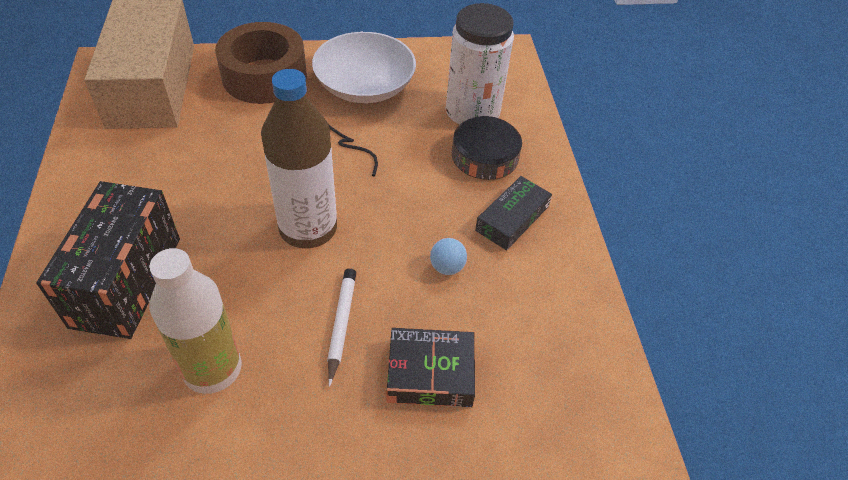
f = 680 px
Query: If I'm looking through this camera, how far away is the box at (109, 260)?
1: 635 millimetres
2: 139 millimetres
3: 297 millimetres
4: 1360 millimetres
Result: 1: 635 millimetres
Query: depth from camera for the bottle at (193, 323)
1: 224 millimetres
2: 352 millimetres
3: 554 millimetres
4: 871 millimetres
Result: 3: 554 millimetres
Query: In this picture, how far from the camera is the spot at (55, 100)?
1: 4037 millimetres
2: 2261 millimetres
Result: 2: 2261 millimetres
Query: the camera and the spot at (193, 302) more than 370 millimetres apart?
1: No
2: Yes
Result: 2: Yes
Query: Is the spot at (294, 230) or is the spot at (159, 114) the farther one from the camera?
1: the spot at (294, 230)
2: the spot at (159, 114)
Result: 2: the spot at (159, 114)
